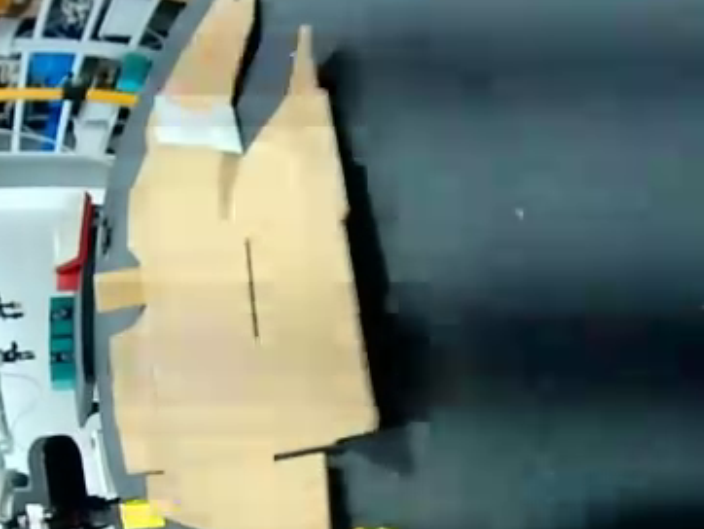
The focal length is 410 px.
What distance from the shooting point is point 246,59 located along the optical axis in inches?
8.49

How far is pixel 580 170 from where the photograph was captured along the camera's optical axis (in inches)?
2.86

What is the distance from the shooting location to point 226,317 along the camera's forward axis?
0.591 ft

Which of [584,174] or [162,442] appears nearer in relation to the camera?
[584,174]

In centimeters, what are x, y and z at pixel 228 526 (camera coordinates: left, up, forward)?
(6.5, -12.7, 16.7)

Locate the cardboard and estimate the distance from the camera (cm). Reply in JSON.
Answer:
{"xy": [242, 345], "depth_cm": 16.5}

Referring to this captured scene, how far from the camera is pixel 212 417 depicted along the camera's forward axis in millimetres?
186

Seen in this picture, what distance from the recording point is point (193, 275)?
0.22m

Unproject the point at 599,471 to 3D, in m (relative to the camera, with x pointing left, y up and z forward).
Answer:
(-0.048, -0.036, 0.059)

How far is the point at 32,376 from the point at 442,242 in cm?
329.1

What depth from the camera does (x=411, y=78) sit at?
0.368 feet

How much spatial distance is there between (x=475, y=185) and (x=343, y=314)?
0.165 feet

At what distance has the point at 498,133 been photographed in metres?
0.09

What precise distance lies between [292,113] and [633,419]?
0.15m

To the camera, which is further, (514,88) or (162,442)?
(162,442)

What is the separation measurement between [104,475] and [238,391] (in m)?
2.83

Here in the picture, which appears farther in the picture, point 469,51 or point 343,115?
point 343,115

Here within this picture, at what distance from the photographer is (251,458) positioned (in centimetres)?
15.0
